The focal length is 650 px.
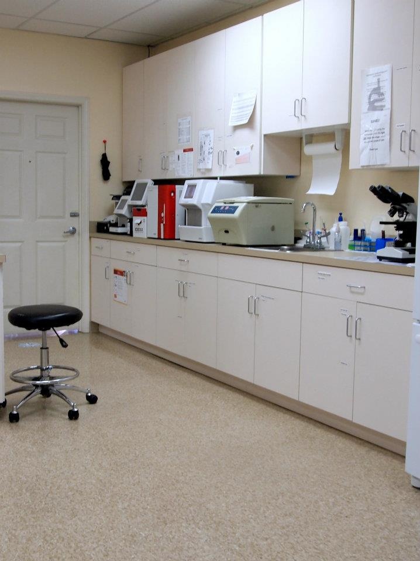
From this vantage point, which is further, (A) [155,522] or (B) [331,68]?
(B) [331,68]

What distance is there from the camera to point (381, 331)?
9.90 feet

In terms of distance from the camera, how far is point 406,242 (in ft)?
10.3

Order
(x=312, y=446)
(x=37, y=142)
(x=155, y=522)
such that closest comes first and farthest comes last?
(x=155, y=522), (x=312, y=446), (x=37, y=142)

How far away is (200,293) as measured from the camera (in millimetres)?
4312

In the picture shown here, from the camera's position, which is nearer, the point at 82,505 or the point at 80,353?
the point at 82,505

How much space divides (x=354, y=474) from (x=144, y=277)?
2574 mm

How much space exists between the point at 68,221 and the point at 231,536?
4012mm

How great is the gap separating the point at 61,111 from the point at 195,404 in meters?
3.16

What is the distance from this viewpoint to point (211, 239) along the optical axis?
14.4 ft

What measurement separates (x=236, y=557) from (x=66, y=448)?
4.04 ft

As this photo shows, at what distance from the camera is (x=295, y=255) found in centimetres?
349

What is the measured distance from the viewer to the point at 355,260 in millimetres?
3139

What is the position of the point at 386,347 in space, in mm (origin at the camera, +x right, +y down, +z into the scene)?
(823, 314, 3000)

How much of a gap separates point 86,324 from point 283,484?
3460mm

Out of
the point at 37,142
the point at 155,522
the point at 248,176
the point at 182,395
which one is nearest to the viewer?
the point at 155,522

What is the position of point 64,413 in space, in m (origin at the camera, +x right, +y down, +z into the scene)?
(-0.82, 0.75, 3.63)

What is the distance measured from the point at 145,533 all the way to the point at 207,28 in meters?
4.09

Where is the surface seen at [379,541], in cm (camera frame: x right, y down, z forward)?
(60, 93, 229)

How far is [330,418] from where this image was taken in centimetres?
343

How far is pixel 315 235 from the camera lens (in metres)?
4.12

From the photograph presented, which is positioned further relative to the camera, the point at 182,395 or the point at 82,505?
the point at 182,395

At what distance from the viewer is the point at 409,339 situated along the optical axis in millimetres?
2893
